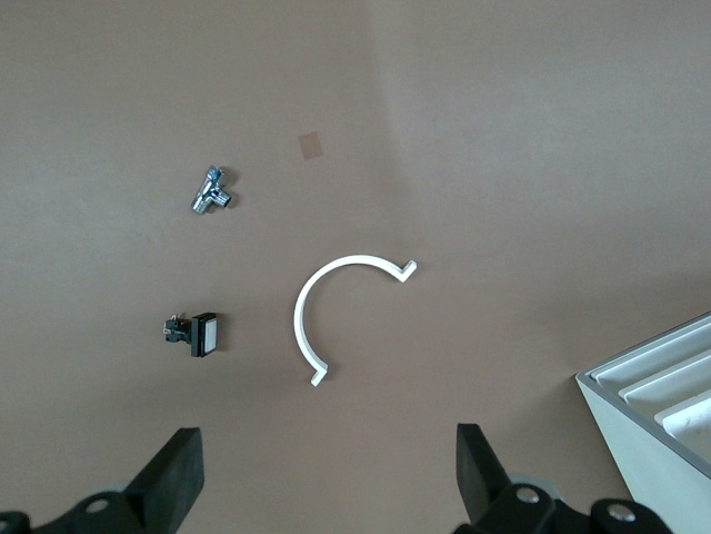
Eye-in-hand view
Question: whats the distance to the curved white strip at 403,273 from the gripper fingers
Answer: Around 0.37 m.

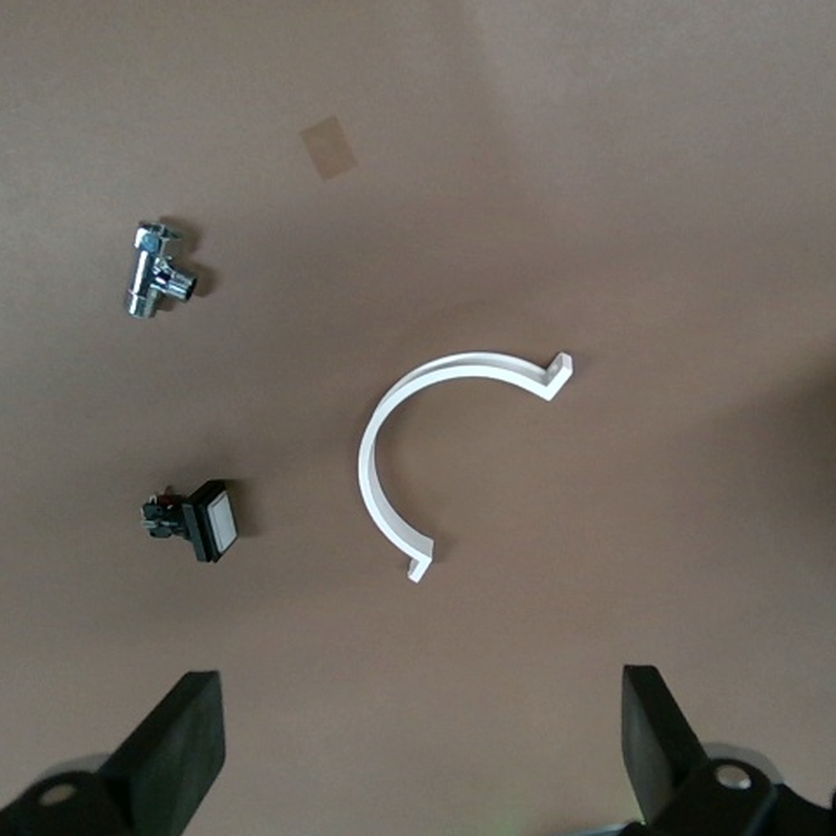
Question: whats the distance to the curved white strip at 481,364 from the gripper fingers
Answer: Around 0.29 m.

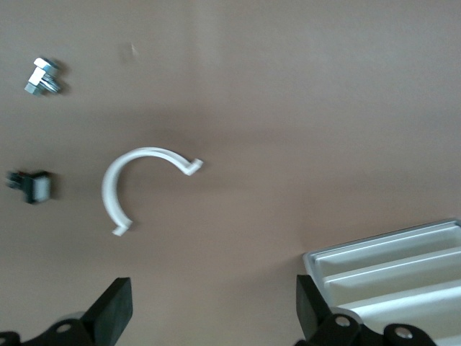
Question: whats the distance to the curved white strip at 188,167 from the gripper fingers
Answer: Around 0.30 m.

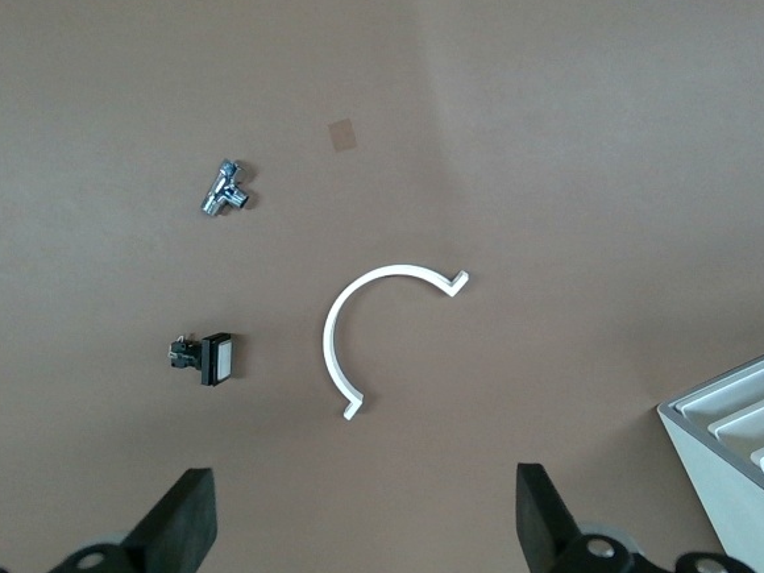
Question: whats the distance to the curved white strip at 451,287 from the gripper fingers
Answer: Around 0.37 m.

